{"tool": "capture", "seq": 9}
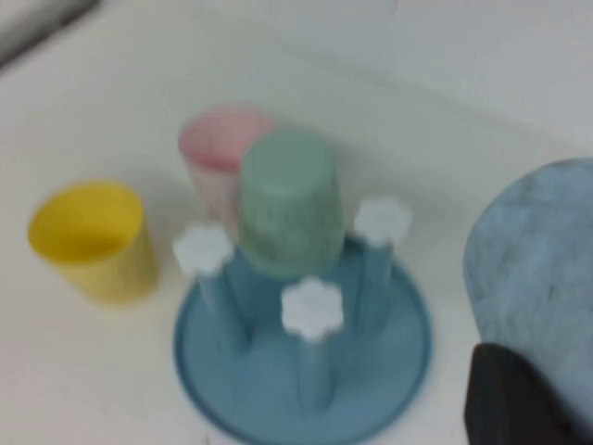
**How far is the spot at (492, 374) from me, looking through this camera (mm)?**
102

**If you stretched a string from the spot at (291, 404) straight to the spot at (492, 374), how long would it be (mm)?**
306

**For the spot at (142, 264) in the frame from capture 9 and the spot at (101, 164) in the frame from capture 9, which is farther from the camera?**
spot at (101, 164) in the frame from capture 9

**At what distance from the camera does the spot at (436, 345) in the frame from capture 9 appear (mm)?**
420

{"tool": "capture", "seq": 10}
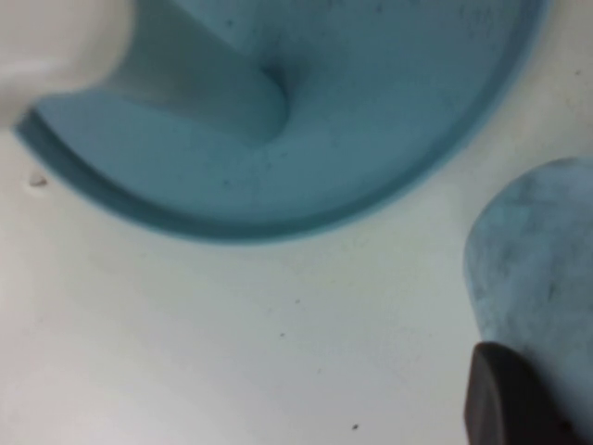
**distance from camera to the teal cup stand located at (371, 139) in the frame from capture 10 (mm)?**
192

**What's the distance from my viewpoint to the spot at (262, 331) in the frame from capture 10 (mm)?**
207

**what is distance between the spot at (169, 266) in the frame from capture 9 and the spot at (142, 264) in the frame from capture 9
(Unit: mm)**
53

